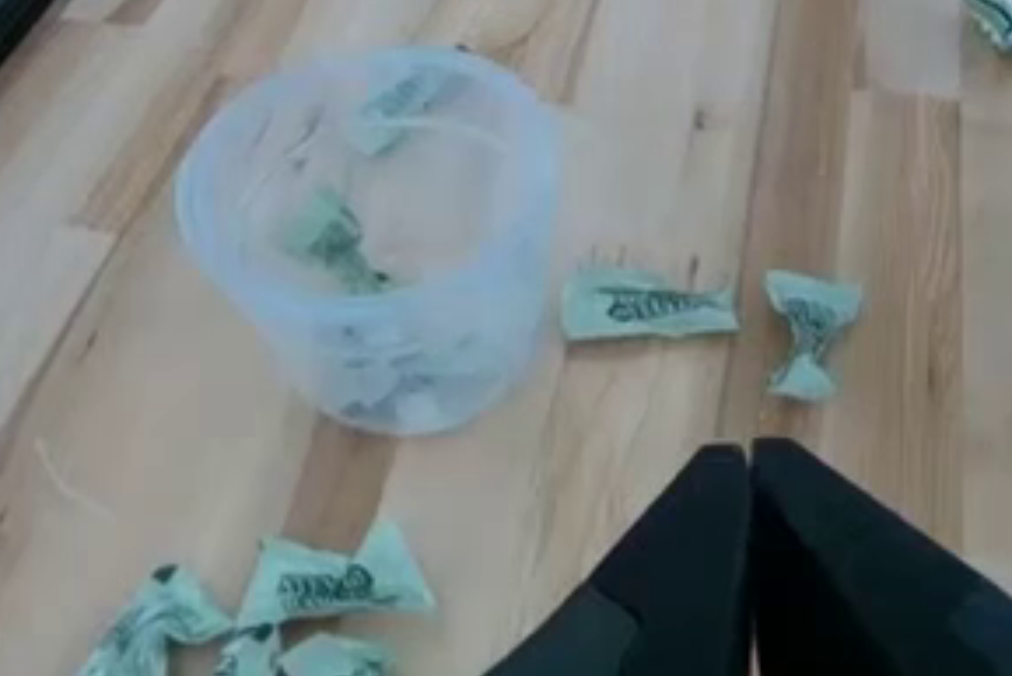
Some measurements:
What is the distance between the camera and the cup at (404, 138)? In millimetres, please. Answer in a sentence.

From the lens, the cup at (404, 138) is about 370 mm away.

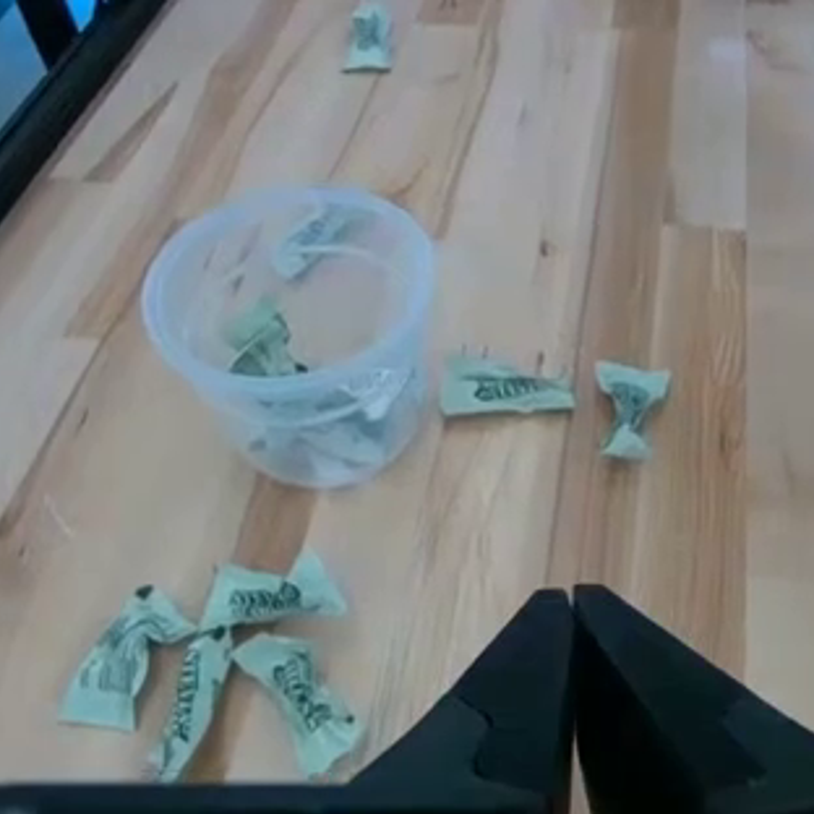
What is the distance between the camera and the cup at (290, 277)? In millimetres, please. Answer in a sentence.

From the lens, the cup at (290, 277) is about 352 mm away.

